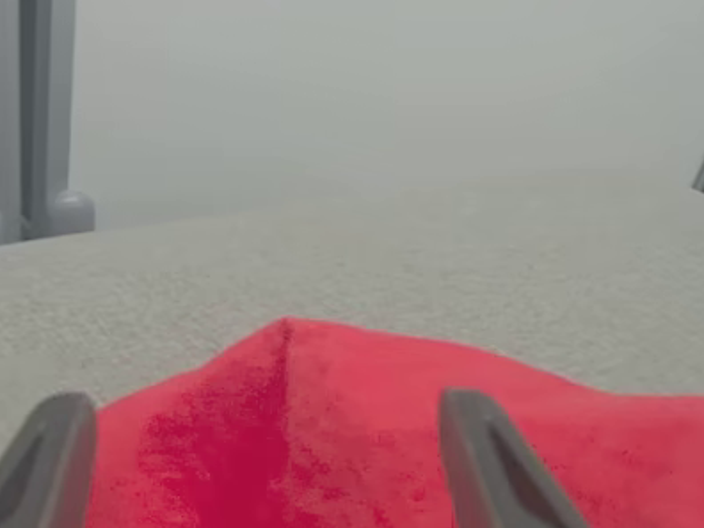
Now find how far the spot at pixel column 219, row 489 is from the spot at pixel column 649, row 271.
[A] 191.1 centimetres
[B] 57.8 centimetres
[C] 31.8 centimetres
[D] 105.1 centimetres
C
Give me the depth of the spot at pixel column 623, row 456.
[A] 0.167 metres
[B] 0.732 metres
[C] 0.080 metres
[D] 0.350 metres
A
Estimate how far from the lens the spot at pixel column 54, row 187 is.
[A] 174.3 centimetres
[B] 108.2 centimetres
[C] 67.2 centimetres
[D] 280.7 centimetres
C
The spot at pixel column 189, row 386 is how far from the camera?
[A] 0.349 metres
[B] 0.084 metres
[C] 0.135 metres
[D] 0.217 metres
D
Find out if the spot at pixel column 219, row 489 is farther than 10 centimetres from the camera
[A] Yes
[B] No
A
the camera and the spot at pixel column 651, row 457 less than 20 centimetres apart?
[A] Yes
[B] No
A
